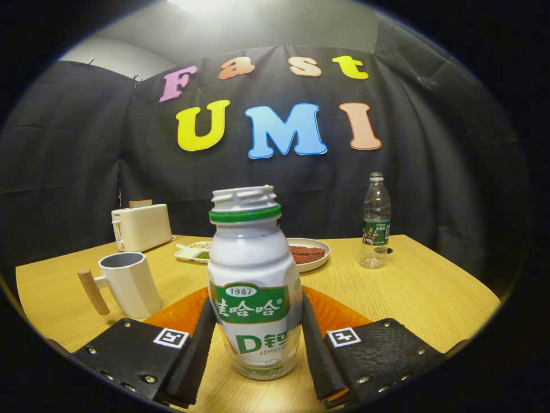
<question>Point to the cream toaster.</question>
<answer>(140,226)</answer>
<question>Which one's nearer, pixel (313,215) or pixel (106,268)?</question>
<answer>Pixel (106,268) sits closer.</answer>
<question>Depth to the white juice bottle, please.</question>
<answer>8.6cm.</answer>
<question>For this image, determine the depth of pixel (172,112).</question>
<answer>The depth is 79.4cm.</answer>
